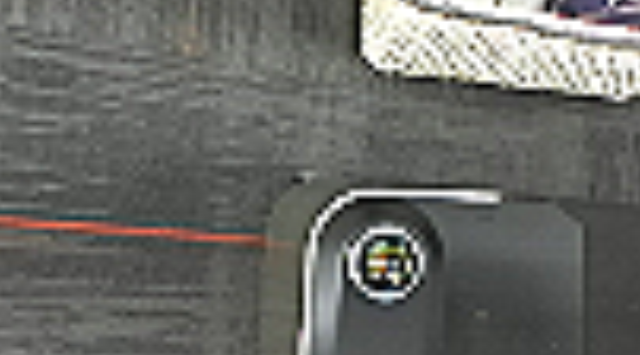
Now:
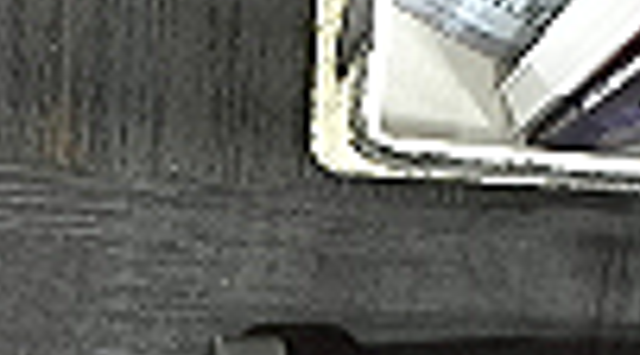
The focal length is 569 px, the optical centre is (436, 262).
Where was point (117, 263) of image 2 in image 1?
[222, 130]
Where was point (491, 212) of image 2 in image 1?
[499, 111]
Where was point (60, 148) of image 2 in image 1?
[187, 45]
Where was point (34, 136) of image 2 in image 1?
[171, 35]
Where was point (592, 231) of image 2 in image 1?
[582, 131]
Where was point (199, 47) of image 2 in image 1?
out of view
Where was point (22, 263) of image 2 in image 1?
[157, 125]
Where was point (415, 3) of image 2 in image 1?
out of view
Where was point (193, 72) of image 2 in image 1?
out of view
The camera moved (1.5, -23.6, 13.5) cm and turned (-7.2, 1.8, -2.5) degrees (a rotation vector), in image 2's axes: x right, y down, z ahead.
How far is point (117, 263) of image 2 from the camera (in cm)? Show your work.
In image 1: (222, 130)
Lens distortion: small
Without the rotation = (222, 130) rotated by (7.2, -1.8, 2.5) degrees = (200, 39)
Parallax in y = 39 − 263 = -224 px
Pixels from centre = 39 − 262 = -223 px
Depth = (focal length × move down − pixels from centre × move ahead) / parallax = (569 × (-23.6) − (-223) × 13.5) / (-224) = (-13428.4 − (-3010.5)) / (-224) = -10417.9 / (-224) = 46.5 cm
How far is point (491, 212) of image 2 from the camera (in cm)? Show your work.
In image 1: (499, 111)
Lens distortion: small
Without the rotation = (499, 111) rotated by (7.2, -1.8, 2.5) degrees = (492, 35)
Parallax in y = 35 − 212 = -177 px
Pixels from centre = 35 − 262 = -227 px
Depth = (focal length × move down − pixels from centre × move ahead) / parallax = (569 × (-23.6) − (-227) × 13.5) / (-177) = (-13428.4 − (-3064.5)) / (-177) = -10363.9 / (-177) = 58.6 cm
